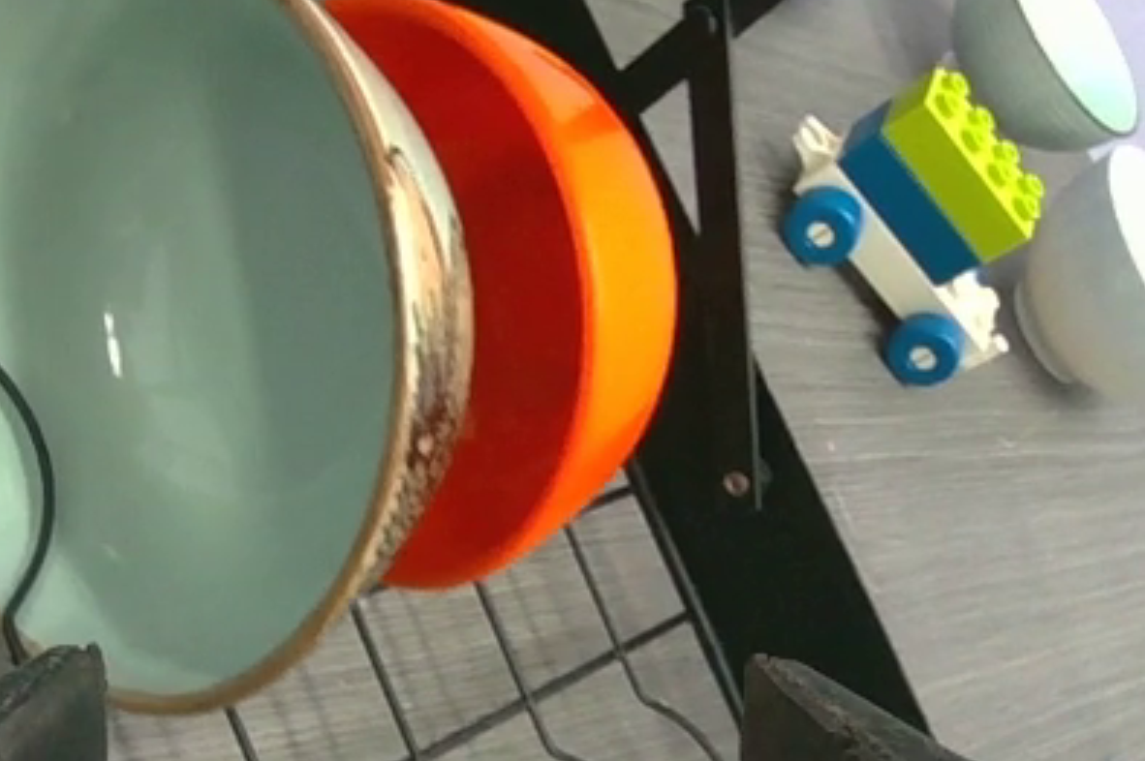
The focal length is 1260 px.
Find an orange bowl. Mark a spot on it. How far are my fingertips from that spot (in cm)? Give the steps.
Where the fingertips would meet: at (421, 687), depth ≈ 14.9 cm
Orange bowl: at (539, 158), depth ≈ 20.5 cm
Ahead = object depth − fingertip depth = 20.5 − 14.9 = 5.6 cm
Right of the fingertips ≈ 1.8 cm
Down from the fingertips ≈ -7.9 cm
Total distance = √(ahead² + right² + down²) = √(5.6² + 1.8² + (-7.9)²) = 9.8 cm
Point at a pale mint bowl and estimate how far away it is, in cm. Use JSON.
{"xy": [164, 196], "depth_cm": 21.5}
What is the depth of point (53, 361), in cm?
23.0
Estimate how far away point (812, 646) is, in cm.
30.9
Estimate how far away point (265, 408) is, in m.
0.217
